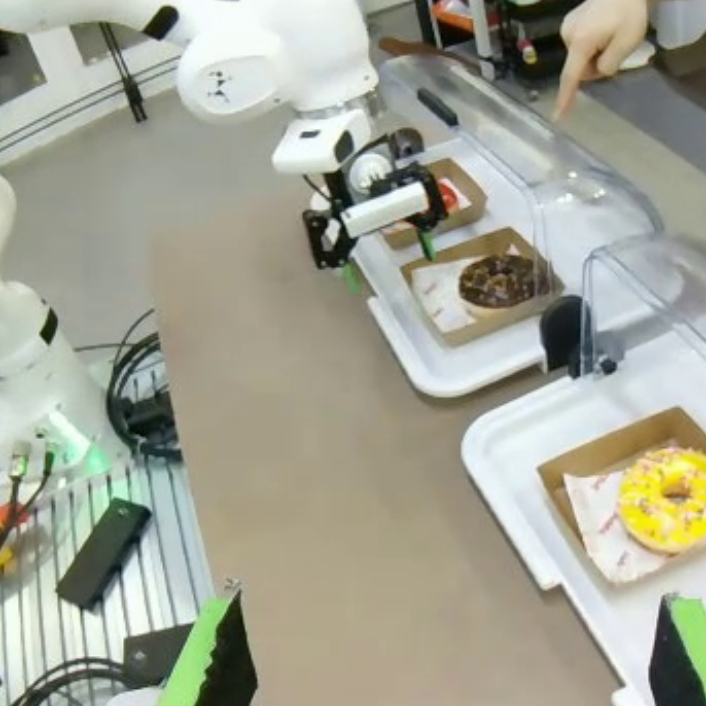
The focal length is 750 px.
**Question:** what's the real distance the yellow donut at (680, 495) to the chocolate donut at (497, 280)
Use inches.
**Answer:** 12.8 inches

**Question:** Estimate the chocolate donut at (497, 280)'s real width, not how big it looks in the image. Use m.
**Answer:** 0.083 meters

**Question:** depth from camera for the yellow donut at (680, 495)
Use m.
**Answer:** 0.568 meters

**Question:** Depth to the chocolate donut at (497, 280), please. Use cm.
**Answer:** 78.8 centimeters

